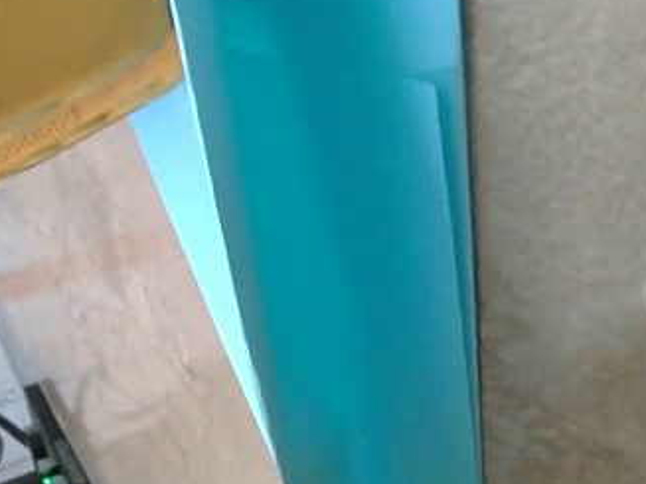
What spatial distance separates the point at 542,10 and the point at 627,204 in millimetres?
17

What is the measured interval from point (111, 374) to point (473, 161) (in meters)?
0.221

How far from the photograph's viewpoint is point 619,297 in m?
0.063

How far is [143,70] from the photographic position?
3.22 inches

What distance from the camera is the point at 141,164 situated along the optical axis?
0.170 meters

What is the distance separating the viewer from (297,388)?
0.087 m

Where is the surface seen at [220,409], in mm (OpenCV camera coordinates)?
(-22, 37, 170)

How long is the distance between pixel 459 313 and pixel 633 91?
1.17 inches

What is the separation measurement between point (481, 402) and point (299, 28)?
43 mm

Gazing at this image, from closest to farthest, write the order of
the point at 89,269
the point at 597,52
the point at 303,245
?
the point at 597,52
the point at 303,245
the point at 89,269

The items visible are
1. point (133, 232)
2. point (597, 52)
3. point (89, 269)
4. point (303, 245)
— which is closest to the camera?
point (597, 52)

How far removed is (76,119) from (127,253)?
0.117 meters

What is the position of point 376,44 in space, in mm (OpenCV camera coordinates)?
(5, -18, 73)

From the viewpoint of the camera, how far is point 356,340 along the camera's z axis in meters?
0.084

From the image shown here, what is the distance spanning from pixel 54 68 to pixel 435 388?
0.050 m

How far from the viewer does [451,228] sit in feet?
0.251

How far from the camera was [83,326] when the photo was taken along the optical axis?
0.955 ft

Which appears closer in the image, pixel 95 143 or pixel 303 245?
pixel 303 245

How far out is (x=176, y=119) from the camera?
0.120m

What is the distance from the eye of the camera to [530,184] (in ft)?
0.226

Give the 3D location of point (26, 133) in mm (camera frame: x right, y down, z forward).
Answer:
(-31, -11, 83)

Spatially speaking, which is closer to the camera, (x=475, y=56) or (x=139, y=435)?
(x=475, y=56)
